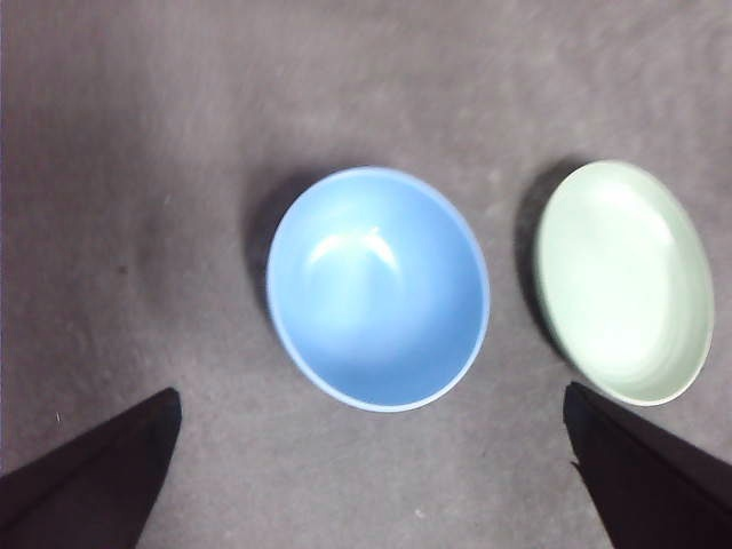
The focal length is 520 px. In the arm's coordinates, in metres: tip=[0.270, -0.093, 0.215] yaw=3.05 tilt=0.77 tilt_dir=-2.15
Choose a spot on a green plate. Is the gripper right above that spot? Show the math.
Green plate: at (623, 279)
Spot straight below the gripper: (233, 425)
Gap right in the image ~ 0.320 m
Gap up in the image ~ 0.121 m
Image right, in the arm's axes = (cos(yaw), sin(yaw)) = (cos(3.05), sin(3.05)) = (-0.996, 0.091)
Image up, in the arm's axes = (-sin(yaw), cos(yaw)) = (-0.091, -0.996)
Move = gap right * image right + gap up * image up = 0.320 * (-0.996, 0.091) + 0.121 * (-0.091, -0.996) = (-0.330, -0.091) m
New position = tip + move = (0.270, -0.093) + (-0.330, -0.091) = (-0.060, -0.184) m
Length of the move = sqrt((-0.330)**2 + (-0.091)**2) = 0.342 m
Lined up (within 0.02 m)? 0.342 >= 0.02, so no
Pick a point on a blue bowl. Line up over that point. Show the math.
Blue bowl: at (380, 296)
Spot straight below the gripper: (233, 425)
Gap right in the image ~ 0.088 m
Gap up in the image ~ 0.081 m
Image right, in the arm's axes = (cos(yaw), sin(yaw)) = (cos(3.05), sin(3.05)) = (-0.996, 0.091)
Image up, in the arm's axes = (-sin(yaw), cos(yaw)) = (-0.091, -0.996)
Move = gap right * image right + gap up * image up = 0.088 * (-0.996, 0.091) + 0.081 * (-0.091, -0.996) = (-0.095, -0.073) m
New position = tip + move = (0.270, -0.093) + (-0.095, -0.073) = (0.175, -0.166) m
Length of the move = sqrt((-0.095)**2 + (-0.073)**2) = 0.120 m
Lined up before the move (within 0.02 m)? 0.120 >= 0.02, so no
